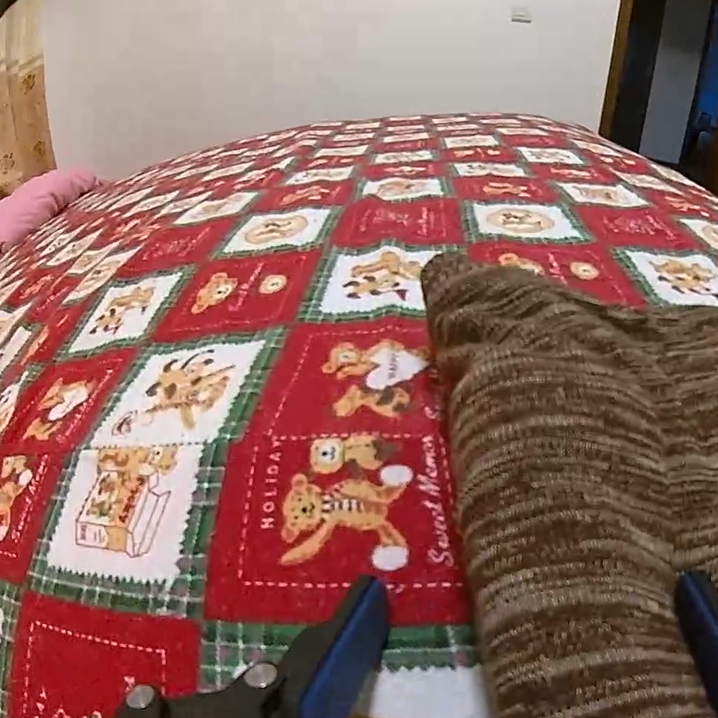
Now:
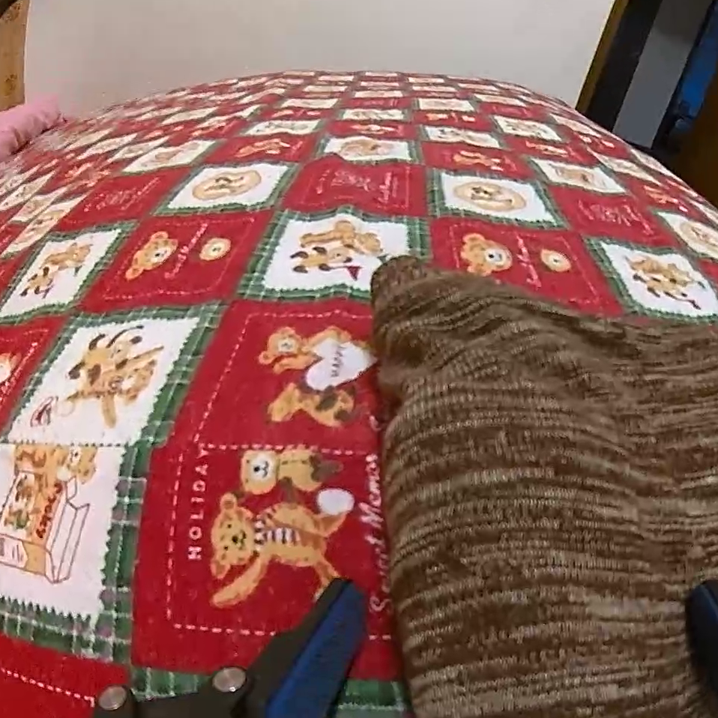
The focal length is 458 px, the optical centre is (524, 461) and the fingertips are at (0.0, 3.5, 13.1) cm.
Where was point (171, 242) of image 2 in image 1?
[231, 281]
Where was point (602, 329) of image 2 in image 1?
[626, 316]
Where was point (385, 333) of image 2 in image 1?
[441, 322]
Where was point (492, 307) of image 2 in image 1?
[535, 292]
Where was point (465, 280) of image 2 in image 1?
[506, 271]
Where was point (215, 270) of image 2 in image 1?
[275, 301]
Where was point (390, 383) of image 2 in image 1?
[455, 356]
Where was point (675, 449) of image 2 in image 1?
[700, 410]
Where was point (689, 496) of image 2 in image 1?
[713, 451]
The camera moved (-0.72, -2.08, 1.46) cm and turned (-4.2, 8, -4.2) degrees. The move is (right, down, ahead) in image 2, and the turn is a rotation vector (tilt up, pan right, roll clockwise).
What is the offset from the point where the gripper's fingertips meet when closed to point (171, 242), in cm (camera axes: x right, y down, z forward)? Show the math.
Same point in image 1: (231, 281)
Lens distortion: too large to triangulate
Depth ≈ 17.7 cm
Right of the camera ≈ -19.7 cm
Down from the camera ≈ -12.3 cm
From the fingertips = (right, down, depth) − fingertips = (-19.7, -12.3, 17.7) − (0.0, 3.5, 13.1) = (-19.7, -15.8, 4.6) cm
Would closing now pinch that exact spot? no
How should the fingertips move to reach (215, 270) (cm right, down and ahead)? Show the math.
Same point in image 1: (275, 301)
Lens distortion: too large to triangulate
Depth ≈ 17.2 cm
Right of the camera ≈ -15.1 cm
Down from the camera ≈ -9.3 cm
From the fingertips = (right, down, depth) − fingertips = (-15.1, -9.3, 17.2) − (0.0, 3.5, 13.1) = (-15.1, -12.8, 4.1) cm
Would closing now pinch that exact spot? no
